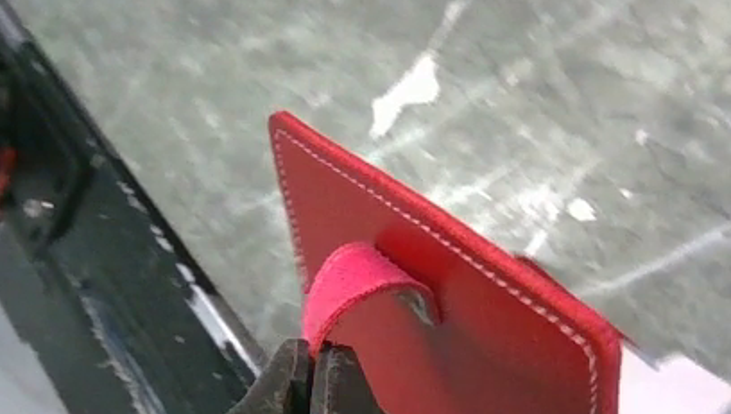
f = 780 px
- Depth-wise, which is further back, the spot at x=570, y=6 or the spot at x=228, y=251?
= spot at x=228, y=251
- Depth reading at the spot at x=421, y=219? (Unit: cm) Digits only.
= 14.5
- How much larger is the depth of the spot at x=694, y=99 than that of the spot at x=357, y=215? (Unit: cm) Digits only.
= 6.4
